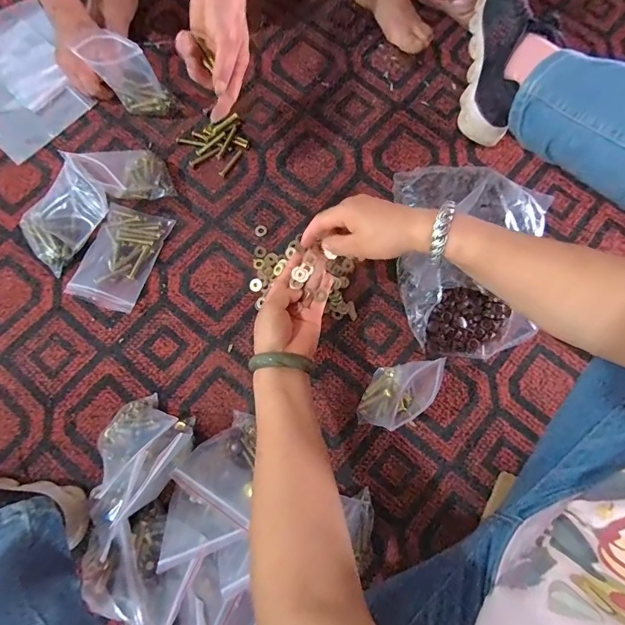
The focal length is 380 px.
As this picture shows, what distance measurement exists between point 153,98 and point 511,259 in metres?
0.542

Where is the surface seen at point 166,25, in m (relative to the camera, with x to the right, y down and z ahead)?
(-0.237, -0.466, 0.616)

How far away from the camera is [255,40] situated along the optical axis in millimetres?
622

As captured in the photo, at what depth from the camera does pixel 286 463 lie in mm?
322

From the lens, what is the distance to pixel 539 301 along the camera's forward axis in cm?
33.3

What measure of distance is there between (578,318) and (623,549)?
173mm

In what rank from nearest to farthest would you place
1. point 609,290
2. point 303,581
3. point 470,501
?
point 303,581, point 609,290, point 470,501

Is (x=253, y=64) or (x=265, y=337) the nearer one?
(x=265, y=337)

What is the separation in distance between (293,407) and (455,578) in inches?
8.28

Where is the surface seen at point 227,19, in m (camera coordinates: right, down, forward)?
(-0.091, -0.313, 0.406)

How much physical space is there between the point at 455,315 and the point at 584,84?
31.2 cm

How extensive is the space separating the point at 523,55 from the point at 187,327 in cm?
58.8

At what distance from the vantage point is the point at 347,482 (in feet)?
1.591

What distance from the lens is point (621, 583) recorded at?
0.195m

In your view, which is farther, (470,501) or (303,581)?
(470,501)

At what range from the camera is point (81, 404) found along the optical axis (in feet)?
1.644

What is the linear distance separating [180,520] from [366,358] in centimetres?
29.5

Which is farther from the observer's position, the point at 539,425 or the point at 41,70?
the point at 41,70

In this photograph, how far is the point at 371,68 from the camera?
61.9 centimetres

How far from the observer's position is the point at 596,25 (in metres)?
0.648

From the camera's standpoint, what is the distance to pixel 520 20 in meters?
0.521

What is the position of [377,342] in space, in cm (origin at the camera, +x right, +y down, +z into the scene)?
(9.0, 4.2, 53.0)

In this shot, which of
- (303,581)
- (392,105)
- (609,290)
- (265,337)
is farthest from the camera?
(392,105)
